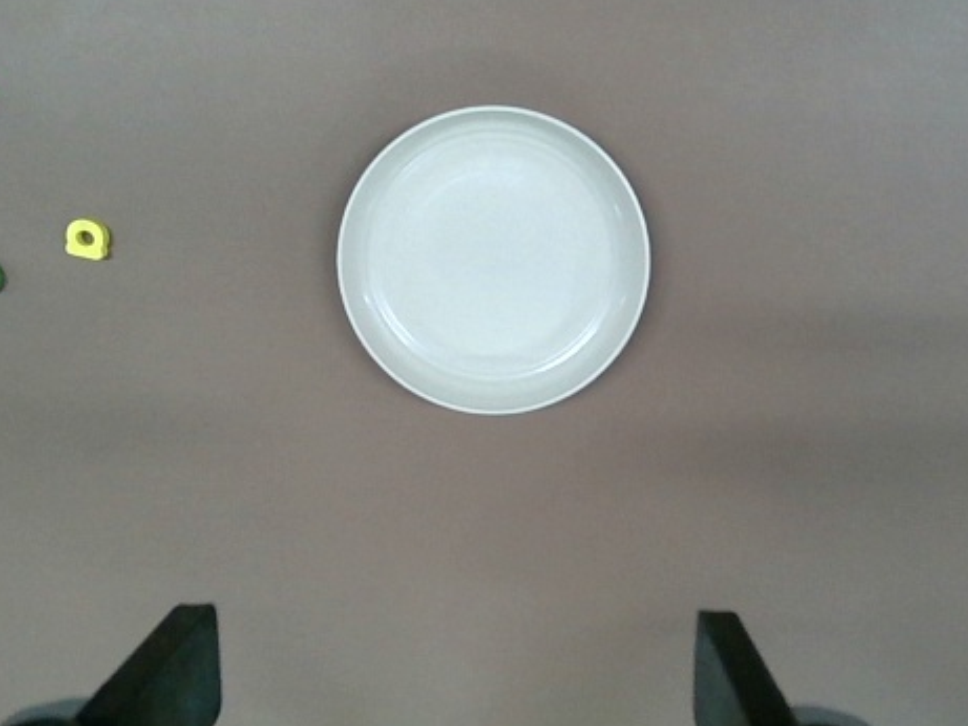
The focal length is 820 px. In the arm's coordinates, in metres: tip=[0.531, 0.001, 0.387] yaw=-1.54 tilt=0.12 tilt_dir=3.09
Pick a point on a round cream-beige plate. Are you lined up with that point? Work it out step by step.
Round cream-beige plate: pixel (492, 259)
Spot straight below the gripper: (500, 289)
Gap right in the picture ≈ -0.005 m
Gap up in the picture ≈ 0.020 m
Picture right, in the arm's axes = (cos(yaw), sin(yaw)) = (cos(-1.54), sin(-1.54)) = (0.031, -1.000)
Picture up, in the arm's axes = (-sin(yaw), cos(yaw)) = (1.000, 0.031)
Move = gap right × picture right + gap up × picture up = -0.005 × (0.031, -1.000) + 0.020 × (1.000, 0.031) = (0.020, 0.006) m
New position = tip + move = (0.531, 0.001) + (0.020, 0.006) = (0.551, 0.007) m
Length of the move = √(0.020² + 0.006²) = 0.021 m
Lined up (within 0.02 m)? 0.021 ≥ 0.02, so no
